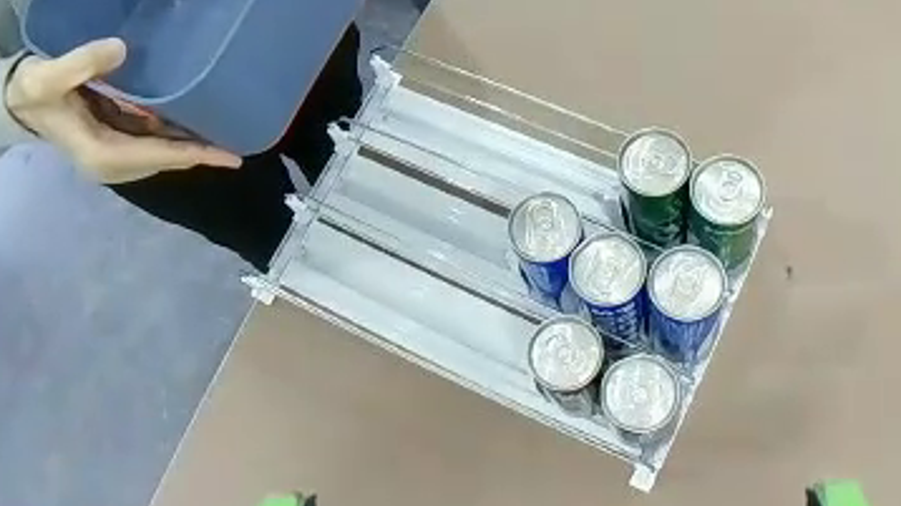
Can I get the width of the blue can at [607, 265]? 1.8in wide.
